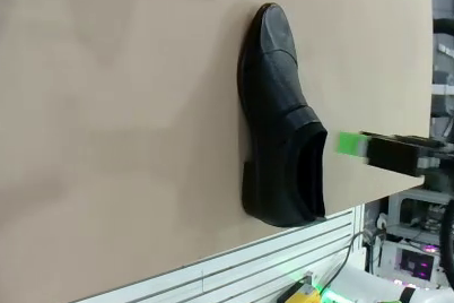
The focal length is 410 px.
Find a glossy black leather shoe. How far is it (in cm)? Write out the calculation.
Position in the image: (282, 191)
Edge pixels: (278, 5), (286, 226)
Span in the image = sqrt((286 - 278)^2 + (226 - 5)^2) = 221 px
Real span: about 27.1 cm
Distance from the camera = focal length * real span / span in the image = 410 * 27.1 / 221 = 50.3 cm
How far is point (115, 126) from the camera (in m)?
0.378
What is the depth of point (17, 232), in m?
0.323
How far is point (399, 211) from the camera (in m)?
2.792
